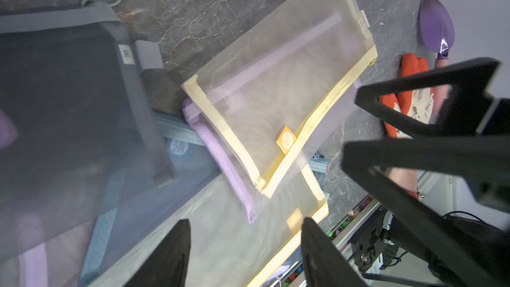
how far do I still have to push forward to be even with the orange tag seen at column 285, row 140
Answer: Still 10.2 cm.
The orange tag seen at column 285, row 140, relative to the gripper: left side or right side?
Answer: Hmm, right.
